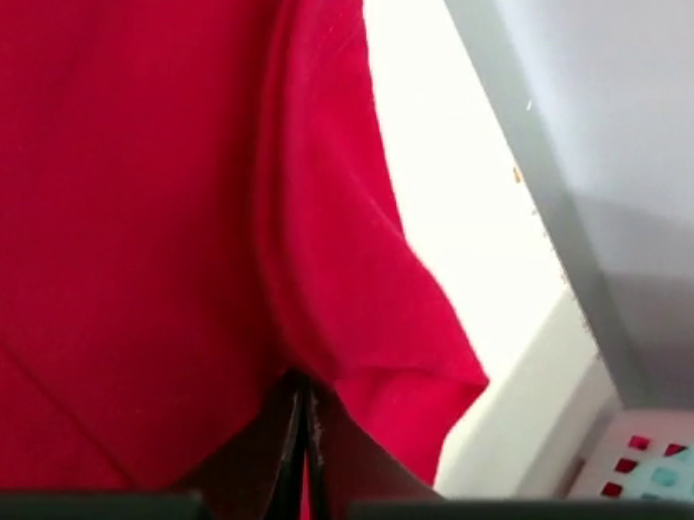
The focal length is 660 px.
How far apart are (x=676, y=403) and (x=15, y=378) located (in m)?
0.317

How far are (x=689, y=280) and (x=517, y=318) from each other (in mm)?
85

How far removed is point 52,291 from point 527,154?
0.166m

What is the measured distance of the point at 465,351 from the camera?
18.4cm

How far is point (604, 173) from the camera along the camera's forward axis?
9.14 inches

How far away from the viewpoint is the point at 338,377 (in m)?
0.147

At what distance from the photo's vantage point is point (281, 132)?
132 mm

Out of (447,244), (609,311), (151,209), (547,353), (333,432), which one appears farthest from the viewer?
(609,311)

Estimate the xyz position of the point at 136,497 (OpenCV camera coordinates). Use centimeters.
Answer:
(-1.1, 1.2, 3.3)

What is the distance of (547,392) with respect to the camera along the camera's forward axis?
0.229 metres

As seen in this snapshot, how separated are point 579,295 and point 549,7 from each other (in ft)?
0.399

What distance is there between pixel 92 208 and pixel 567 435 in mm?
197

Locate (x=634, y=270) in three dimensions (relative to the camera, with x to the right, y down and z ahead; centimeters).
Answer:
(11.4, 0.4, 26.6)

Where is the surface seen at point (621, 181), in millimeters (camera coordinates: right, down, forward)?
(94, -27, 231)

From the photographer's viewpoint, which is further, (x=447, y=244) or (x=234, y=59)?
(x=447, y=244)

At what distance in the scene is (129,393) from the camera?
12.3 cm

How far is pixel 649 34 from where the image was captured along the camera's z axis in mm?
180

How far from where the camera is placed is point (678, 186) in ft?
0.710

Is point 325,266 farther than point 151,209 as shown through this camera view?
Yes

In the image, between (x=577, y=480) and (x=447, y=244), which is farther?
(x=577, y=480)

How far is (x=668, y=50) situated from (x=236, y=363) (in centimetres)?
14.0

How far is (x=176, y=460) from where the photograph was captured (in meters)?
0.131

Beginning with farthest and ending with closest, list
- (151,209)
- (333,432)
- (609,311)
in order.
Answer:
(609,311)
(151,209)
(333,432)
